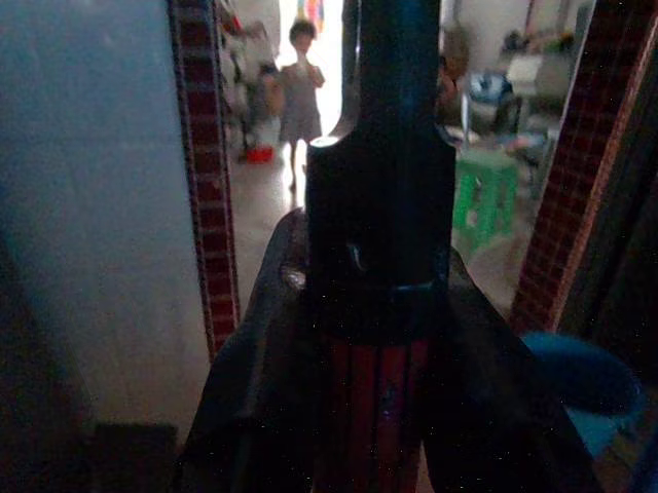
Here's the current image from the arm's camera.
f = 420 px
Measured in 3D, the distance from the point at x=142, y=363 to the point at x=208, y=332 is 160 mm.
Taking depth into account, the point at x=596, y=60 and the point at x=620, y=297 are 585 mm apart.
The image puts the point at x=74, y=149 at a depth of 647 mm.
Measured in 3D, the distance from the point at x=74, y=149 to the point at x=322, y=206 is 722 mm.
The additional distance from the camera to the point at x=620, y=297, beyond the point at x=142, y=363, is 225 mm.
